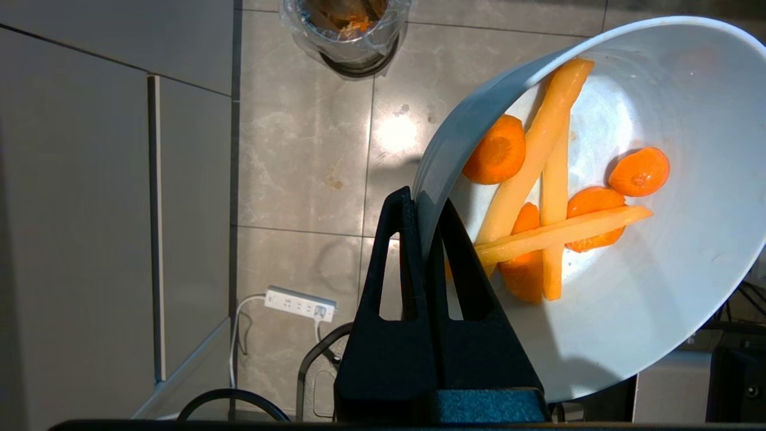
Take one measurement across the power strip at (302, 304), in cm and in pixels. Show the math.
Real size ≈ 21.5 cm
Edges: (265, 295), (334, 312)
Size in pixels = sqrt((334 - 265)^2 + (312 - 295)^2) = 71 px
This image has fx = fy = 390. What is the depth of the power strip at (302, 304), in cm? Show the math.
Distance = focal length * real size / size in pixels = 390 * 21.5 / 71 = 118.1 cm
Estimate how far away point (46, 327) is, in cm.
49.2
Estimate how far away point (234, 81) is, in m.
1.072
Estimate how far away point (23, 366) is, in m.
0.465
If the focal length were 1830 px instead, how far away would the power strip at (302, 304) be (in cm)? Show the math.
Distance = focal length * real size / size in pixels = 1830 * 21.5 / 71 = 554.2 cm
